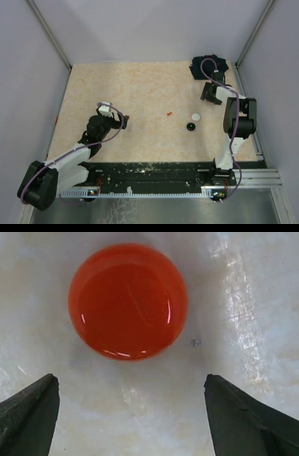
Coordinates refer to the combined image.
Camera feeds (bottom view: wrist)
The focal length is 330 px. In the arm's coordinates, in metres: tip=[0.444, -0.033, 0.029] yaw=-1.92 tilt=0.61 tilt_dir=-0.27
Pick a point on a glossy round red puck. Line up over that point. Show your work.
Glossy round red puck: pixel (128, 302)
Where the gripper would land: (135, 371)
Error right in the picture: about -0.002 m
Error up in the picture: about 0.038 m
Picture right, in the arm's axes = (cos(yaw), sin(yaw)) = (cos(-1.92), sin(-1.92)) = (-0.342, -0.940)
Picture up, in the arm's axes = (-sin(yaw), cos(yaw)) = (0.940, -0.342)
Move = error right * picture right + error up * picture up = -0.002 * (-0.342, -0.940) + 0.038 * (0.940, -0.342) = (0.036, -0.011) m
Target = tip + move = (0.444, -0.033) + (0.036, -0.011) = (0.480, -0.044) m
Distance to move = sqrt(0.036^2 + (-0.011)^2) = 0.038 m
Lined up before moving (within 0.02 m)? 0.038 >= 0.02, so no
